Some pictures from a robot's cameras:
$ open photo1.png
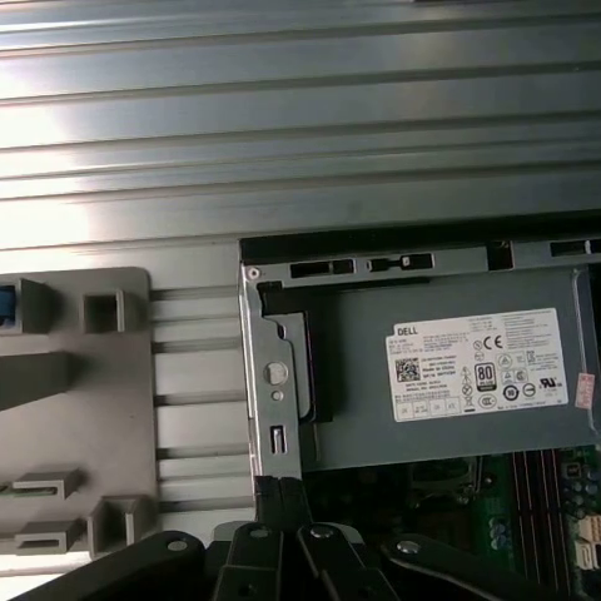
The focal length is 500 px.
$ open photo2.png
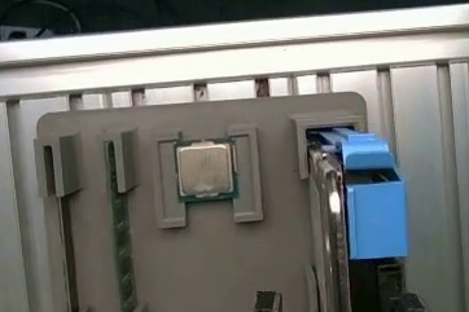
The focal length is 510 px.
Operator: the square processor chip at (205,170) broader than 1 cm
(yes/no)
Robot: Yes
